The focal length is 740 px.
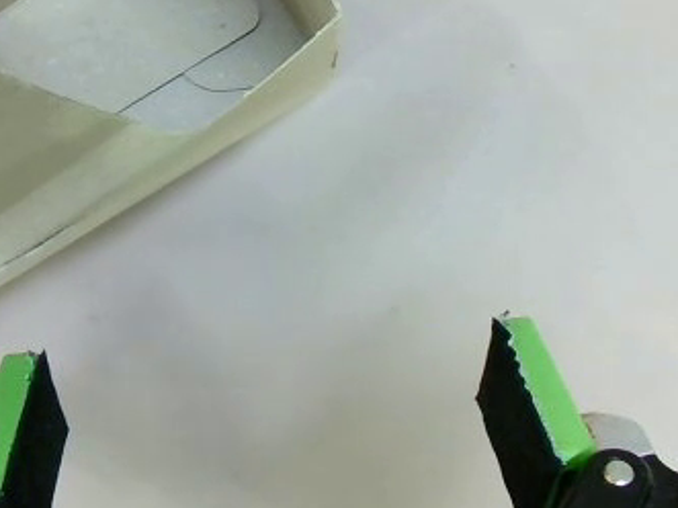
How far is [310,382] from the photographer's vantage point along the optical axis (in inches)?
9.58

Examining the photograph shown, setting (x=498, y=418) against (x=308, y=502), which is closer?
(x=498, y=418)

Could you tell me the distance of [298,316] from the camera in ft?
0.795

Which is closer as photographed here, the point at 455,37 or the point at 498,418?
the point at 498,418

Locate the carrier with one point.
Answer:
[87, 76]

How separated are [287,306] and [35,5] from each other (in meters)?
0.137

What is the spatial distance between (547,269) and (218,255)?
10.9cm

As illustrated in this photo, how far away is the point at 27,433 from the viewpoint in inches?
4.51

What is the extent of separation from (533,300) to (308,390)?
80 mm

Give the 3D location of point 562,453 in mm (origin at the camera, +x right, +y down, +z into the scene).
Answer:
(33, 29, 103)

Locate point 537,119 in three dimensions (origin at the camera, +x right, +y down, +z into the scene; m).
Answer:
(0.067, -0.043, 0.239)

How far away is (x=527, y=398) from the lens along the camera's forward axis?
0.115 meters

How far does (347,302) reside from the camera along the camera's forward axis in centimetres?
24.2

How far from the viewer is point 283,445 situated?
0.245 meters

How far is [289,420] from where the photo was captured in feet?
0.801

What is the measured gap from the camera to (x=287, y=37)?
236 mm

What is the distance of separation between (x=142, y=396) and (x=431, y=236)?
110mm
